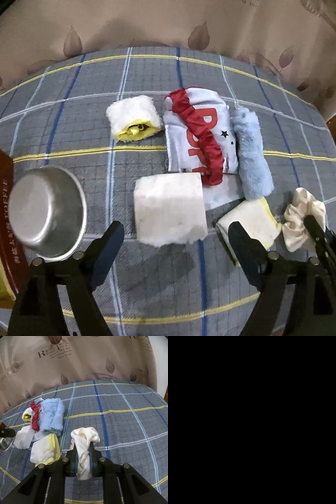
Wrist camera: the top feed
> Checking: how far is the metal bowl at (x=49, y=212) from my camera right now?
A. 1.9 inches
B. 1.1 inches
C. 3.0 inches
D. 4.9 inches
D
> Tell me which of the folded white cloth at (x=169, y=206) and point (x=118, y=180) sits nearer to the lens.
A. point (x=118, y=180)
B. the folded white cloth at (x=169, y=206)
B
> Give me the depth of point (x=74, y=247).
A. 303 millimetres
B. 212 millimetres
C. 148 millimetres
C
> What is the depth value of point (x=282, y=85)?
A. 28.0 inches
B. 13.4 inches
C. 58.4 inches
B
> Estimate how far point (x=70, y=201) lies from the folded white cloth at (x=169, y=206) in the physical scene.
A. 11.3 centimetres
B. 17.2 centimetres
A
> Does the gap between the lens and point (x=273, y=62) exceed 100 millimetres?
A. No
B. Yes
B
